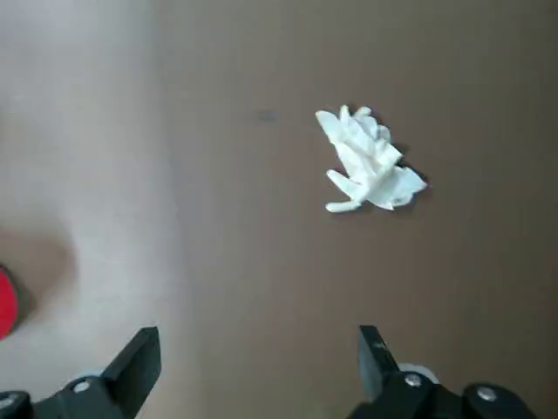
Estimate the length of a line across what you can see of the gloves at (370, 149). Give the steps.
Real span: about 16.9 cm
Endpoints: (366, 107), (377, 206)
Span in pixels = sqrt((377 - 366)^2 + (206 - 107)^2) = 100 px
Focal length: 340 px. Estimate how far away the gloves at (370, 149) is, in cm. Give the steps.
Distance from the camera = focal length * real span / span in pixels = 340 * 16.9 / 100 = 57.5 cm
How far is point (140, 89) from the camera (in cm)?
57.7
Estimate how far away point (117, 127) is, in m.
0.586
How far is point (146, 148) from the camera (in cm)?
59.0
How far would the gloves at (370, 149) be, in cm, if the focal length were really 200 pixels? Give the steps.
Distance from the camera = focal length * real span / span in pixels = 200 * 16.9 / 100 = 33.8 cm
